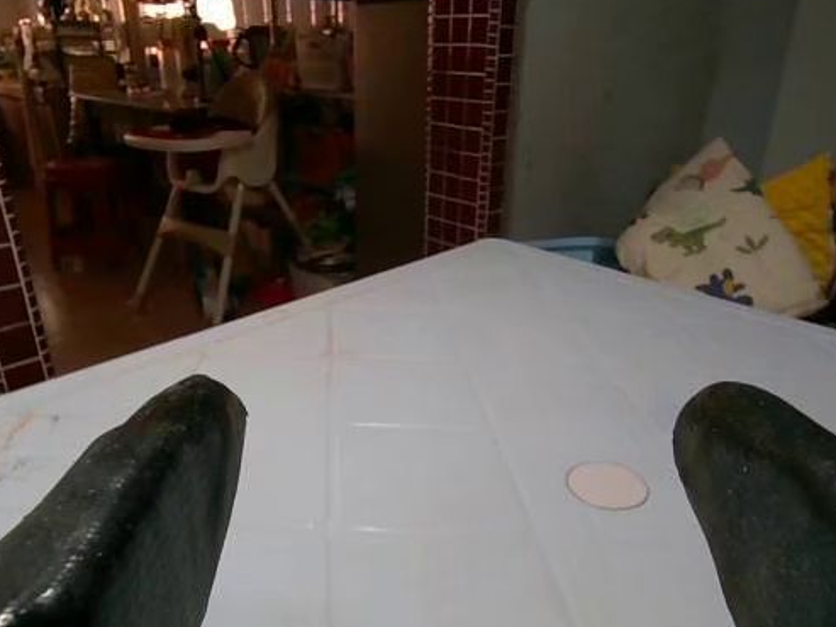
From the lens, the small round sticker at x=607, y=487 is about 419 mm away.
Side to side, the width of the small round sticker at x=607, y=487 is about 50 mm.
